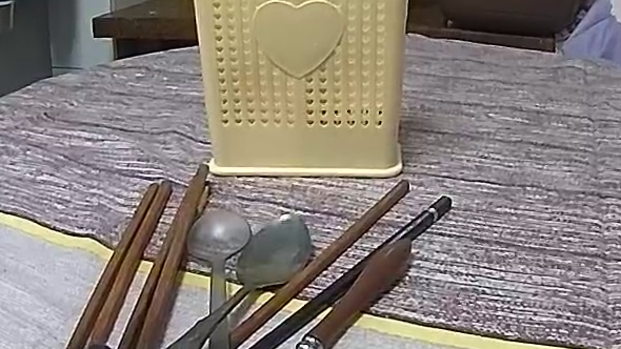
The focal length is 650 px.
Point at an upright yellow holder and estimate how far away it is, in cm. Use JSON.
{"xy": [302, 60], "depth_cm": 40.3}
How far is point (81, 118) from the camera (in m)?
0.54
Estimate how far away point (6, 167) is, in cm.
43.4
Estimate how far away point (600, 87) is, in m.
0.64
